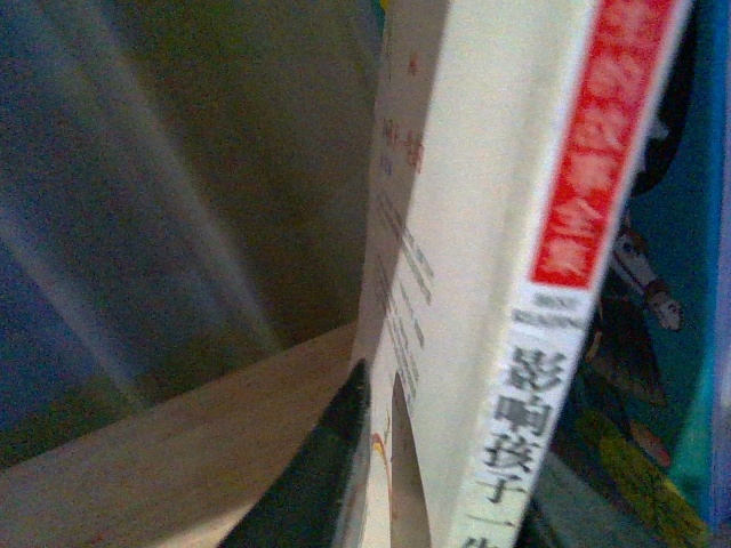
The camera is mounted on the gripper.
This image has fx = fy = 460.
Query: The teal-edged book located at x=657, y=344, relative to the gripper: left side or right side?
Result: right
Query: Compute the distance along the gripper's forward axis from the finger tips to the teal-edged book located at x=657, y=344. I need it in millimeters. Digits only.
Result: 12
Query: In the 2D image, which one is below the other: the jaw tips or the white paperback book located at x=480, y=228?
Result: the jaw tips
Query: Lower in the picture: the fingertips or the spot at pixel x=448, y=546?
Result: the spot at pixel x=448, y=546
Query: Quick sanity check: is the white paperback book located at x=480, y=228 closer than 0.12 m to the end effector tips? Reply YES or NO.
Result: YES
